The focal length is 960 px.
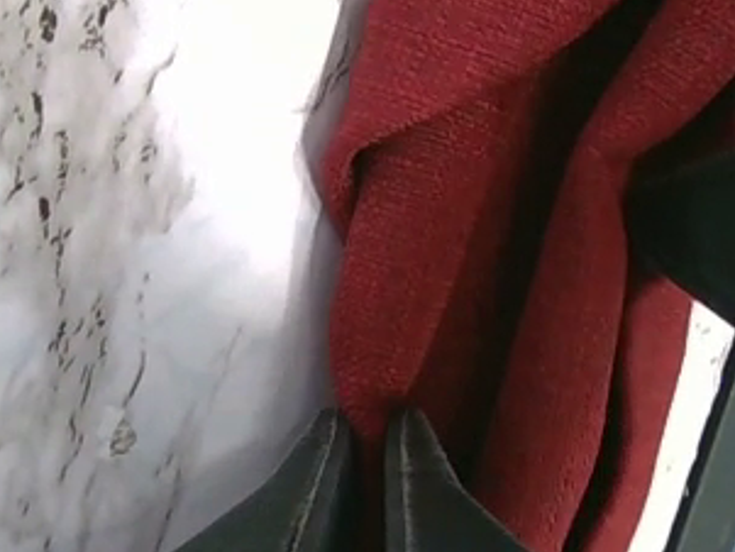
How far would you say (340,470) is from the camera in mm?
113

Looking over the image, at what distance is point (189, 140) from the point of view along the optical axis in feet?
0.388

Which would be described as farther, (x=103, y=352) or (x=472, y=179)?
(x=472, y=179)

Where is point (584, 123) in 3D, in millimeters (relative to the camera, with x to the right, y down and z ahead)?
(34, -23, 147)

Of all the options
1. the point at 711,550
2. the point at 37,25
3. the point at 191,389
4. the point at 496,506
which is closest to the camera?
the point at 37,25

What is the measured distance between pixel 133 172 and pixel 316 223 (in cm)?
3.2

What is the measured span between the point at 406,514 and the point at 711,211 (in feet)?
0.216

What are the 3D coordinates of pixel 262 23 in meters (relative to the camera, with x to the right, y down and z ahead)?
(-0.013, -0.032, 0.122)

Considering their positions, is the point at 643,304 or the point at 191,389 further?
the point at 643,304

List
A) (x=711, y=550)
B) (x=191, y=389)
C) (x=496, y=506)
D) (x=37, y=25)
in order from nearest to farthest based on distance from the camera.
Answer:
(x=37, y=25), (x=191, y=389), (x=496, y=506), (x=711, y=550)

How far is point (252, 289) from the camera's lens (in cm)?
13.3

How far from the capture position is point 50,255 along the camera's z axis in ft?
0.355

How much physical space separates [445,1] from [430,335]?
0.048 m

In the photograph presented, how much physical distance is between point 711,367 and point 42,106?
0.225m

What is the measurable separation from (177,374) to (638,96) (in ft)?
0.251

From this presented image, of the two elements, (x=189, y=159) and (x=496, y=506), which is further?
(x=496, y=506)

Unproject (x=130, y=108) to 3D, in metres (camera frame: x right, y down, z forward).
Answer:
(-0.027, -0.019, 0.111)

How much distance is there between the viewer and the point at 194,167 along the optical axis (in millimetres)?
120

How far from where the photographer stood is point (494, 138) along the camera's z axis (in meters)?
0.138

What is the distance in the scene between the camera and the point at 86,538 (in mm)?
122

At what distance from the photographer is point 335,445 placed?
121 millimetres

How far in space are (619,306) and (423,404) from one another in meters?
0.034

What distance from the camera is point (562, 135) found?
150mm
